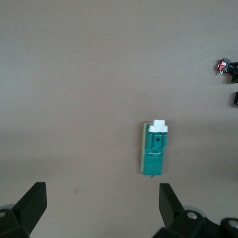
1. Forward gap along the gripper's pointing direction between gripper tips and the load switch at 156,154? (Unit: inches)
10.5 in
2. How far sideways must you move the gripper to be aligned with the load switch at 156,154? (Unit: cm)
10.3 cm to the right
